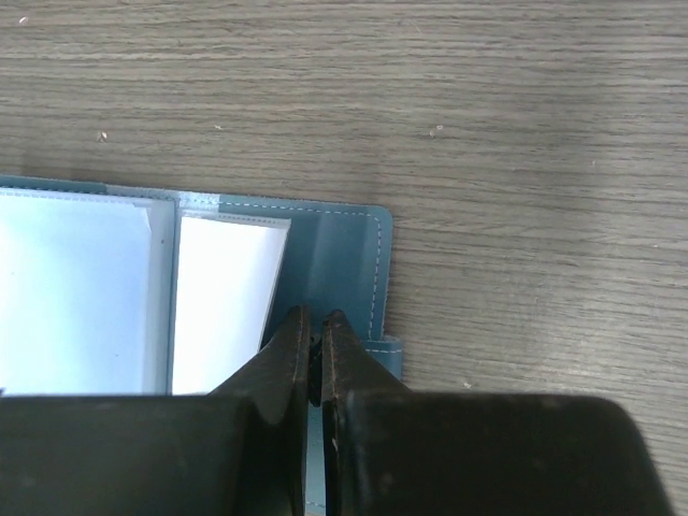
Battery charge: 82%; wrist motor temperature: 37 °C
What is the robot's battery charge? The battery charge is 82%.
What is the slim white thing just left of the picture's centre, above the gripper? A white card or piece of paper
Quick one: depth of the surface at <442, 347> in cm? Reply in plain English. Maybe 15.1 cm.
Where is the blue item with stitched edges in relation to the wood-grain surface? On top of it
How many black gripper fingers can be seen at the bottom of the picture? Two
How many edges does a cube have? Twelve
